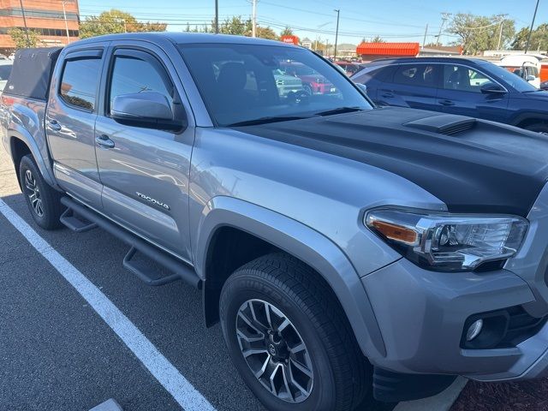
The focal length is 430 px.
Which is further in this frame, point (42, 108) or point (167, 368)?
point (42, 108)

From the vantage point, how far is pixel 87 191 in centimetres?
353

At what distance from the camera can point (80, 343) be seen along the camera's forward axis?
2848mm

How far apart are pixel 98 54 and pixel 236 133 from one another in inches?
69.1

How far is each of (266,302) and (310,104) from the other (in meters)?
1.50

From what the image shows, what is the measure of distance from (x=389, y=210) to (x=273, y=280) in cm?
63

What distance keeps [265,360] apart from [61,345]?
4.76 feet

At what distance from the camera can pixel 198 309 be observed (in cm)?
326

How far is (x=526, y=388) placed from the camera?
2.38 metres

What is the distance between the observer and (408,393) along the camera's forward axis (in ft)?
5.78

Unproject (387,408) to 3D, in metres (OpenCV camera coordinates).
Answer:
(0.60, 1.08, 2.29)

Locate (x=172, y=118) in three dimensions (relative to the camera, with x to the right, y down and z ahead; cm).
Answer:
(-56, -48, 241)

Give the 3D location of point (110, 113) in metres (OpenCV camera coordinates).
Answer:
(-1.16, -0.65, 3.07)

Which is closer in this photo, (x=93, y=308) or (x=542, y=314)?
(x=542, y=314)

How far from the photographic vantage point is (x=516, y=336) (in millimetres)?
1675

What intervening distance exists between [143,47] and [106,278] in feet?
6.40

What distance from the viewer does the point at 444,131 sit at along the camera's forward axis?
2.38m

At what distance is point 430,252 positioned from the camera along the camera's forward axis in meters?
1.55

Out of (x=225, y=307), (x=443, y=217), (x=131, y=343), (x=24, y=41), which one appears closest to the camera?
(x=443, y=217)

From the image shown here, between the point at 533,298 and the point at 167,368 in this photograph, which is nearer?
the point at 533,298

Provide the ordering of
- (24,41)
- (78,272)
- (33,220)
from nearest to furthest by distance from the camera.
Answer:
(78,272) → (33,220) → (24,41)

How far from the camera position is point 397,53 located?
42094mm

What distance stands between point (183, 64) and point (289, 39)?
39962mm
